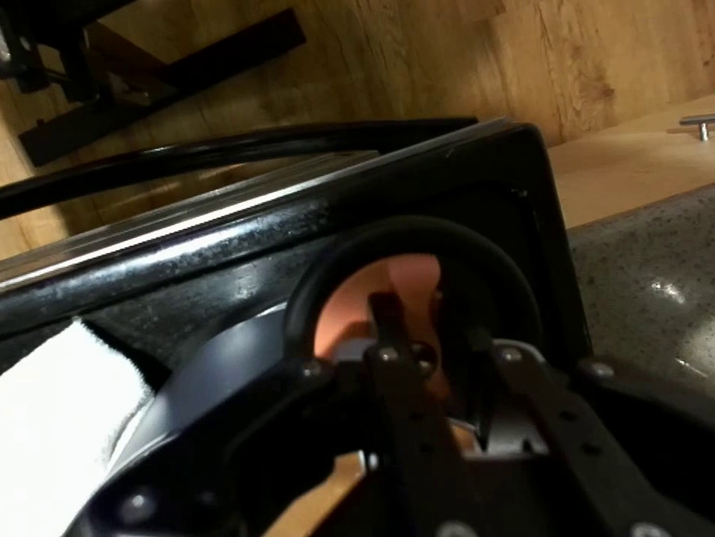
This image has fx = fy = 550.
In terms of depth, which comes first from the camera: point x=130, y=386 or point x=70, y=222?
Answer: Point x=130, y=386 sits closer.
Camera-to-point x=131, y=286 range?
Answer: About 31.6 cm from the camera.
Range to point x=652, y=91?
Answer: 129.3 cm from the camera.
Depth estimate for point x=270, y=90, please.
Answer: Maybe 118.1 cm.
